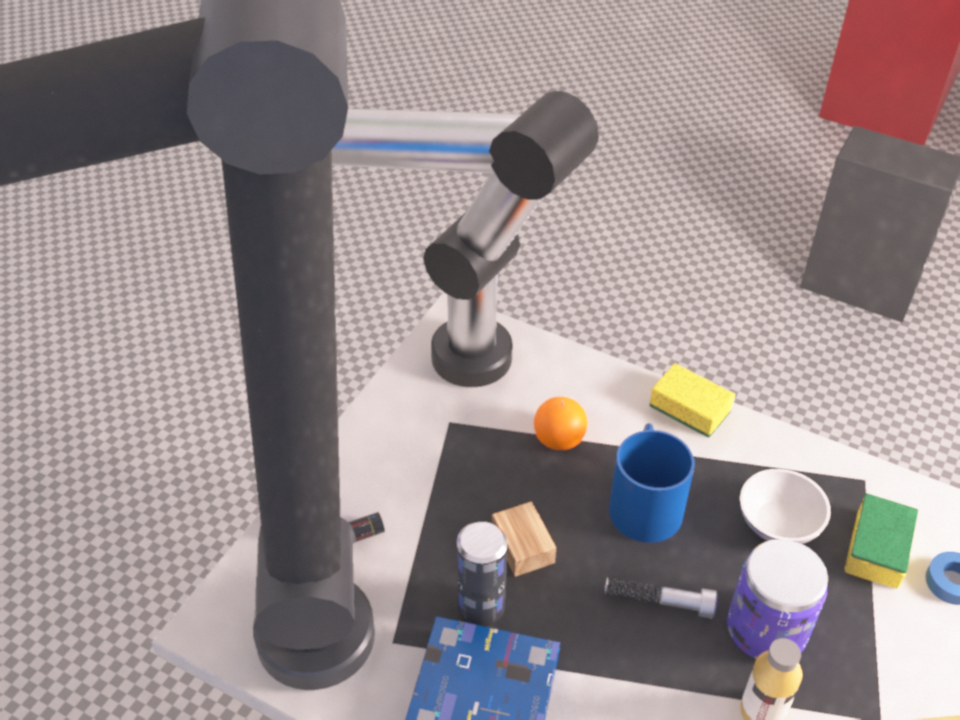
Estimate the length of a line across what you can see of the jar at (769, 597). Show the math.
Actual size ~ 8.6 cm
Edges: (736, 587), (818, 614)
Apparent size = sqrt((818 - 736)**2 + (614 - 587)**2) = 86 px
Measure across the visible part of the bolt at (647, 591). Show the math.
Actual size ~ 12.2 cm
Edges: (606, 583), (715, 605)
Apparent size = sqrt((715 - 606)**2 + (605 - 583)**2) = 111 px
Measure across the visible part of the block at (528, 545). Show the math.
Actual size ~ 7.6 cm
Edges: (513, 508), (537, 568)
Apparent size = sqrt((537 - 513)**2 + (568 - 508)**2) = 65 px
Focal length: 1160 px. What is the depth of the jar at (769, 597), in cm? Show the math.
Distance from the camera = focal length * actual size / apparent size = 1160 * 8.6 / 86 = 116.0 cm
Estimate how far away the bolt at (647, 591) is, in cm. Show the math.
Distance from the camera = focal length * actual size / apparent size = 1160 * 12.2 / 111 = 127.5 cm
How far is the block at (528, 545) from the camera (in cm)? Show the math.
Distance from the camera = focal length * actual size / apparent size = 1160 * 7.6 / 65 = 135.6 cm
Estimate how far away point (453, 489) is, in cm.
142.7
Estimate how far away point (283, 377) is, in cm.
92.3
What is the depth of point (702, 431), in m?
1.486
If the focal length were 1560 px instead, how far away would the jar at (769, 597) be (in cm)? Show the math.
Distance from the camera = focal length * actual size / apparent size = 1560 * 8.6 / 86 = 156.0 cm
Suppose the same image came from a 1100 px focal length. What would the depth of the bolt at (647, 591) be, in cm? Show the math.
Distance from the camera = focal length * actual size / apparent size = 1100 * 12.2 / 111 = 120.9 cm
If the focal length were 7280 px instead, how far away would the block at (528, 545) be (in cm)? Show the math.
Distance from the camera = focal length * actual size / apparent size = 7280 * 7.6 / 65 = 851.2 cm
